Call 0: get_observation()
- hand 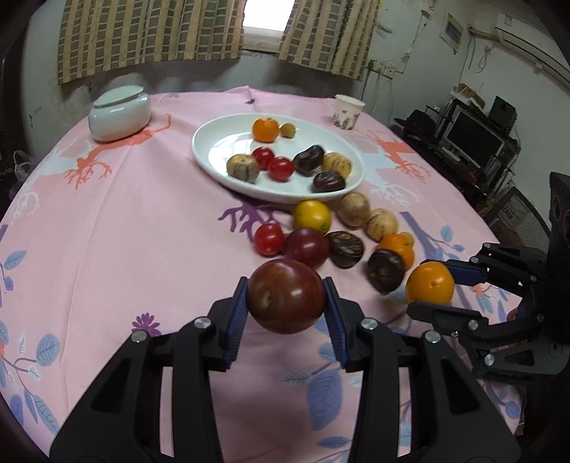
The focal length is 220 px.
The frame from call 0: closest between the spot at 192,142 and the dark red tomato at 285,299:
the dark red tomato at 285,299
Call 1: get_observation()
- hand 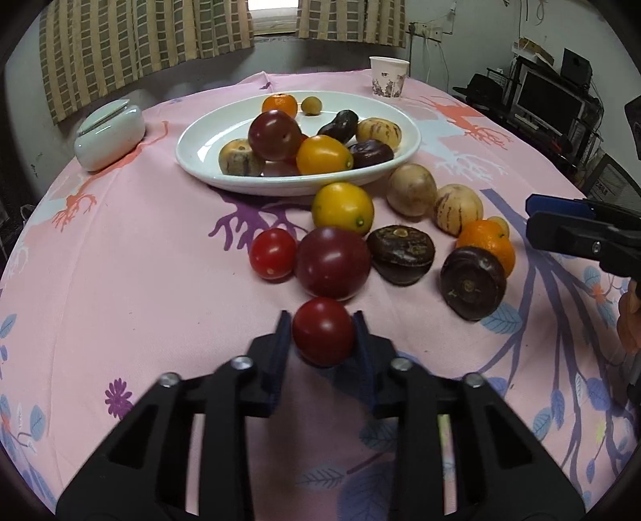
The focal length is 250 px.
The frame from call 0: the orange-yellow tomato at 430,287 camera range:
11.6 cm
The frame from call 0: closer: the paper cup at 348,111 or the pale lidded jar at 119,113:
the pale lidded jar
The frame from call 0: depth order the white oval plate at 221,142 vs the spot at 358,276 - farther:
the white oval plate at 221,142
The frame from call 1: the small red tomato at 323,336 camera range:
10.0 cm
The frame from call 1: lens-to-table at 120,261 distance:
14.7 cm
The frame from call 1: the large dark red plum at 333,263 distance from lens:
11.3 cm
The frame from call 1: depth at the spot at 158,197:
19.3 cm
